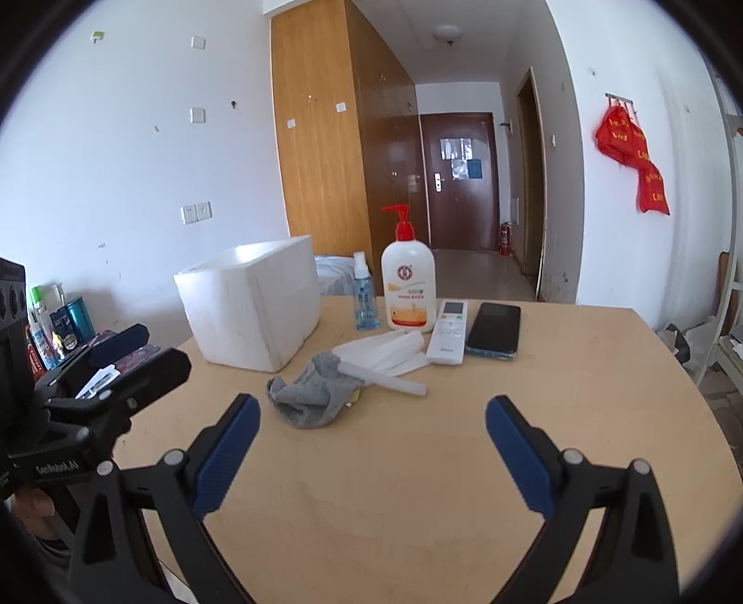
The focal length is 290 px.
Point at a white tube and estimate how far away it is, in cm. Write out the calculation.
Location: (352, 370)
Edge pixels: (338, 367), (426, 392)
Size in the image = √((426 - 338)² + (392 - 367)²) = 91 px
Physical size ≈ 10.9 cm
Depth = focal length × physical size / size in the image = 290 × 10.9 / 91 = 34.7 cm
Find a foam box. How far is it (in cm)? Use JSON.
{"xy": [251, 303], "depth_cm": 34.1}
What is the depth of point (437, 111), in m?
3.17
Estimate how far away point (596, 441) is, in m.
0.21
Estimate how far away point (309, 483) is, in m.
0.22
